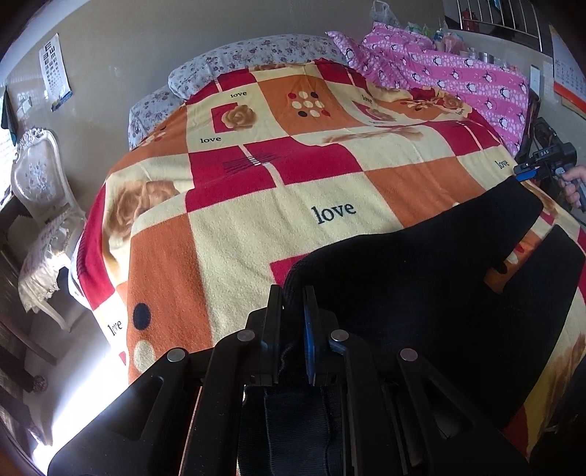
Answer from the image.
Prompt: Which one is more distant from the lens: the surface at [114, 177] or the surface at [373, 170]?
Response: The surface at [114, 177]

Prompt: Which one is more distant from the lens: the surface at [405, 96] or the surface at [225, 97]?
Response: The surface at [405, 96]

Prompt: Which one is more distant from the lens: the surface at [271, 229] or the surface at [422, 96]?
Response: The surface at [422, 96]

Prompt: Can you tell how far the surface at [220, 139] is from the camera (centimetres)?
Response: About 52.8 cm

Prompt: If I drew a straight line from the surface at [225, 97] to the surface at [271, 229], how long would it be (centimetres)?
Response: About 62.2 cm

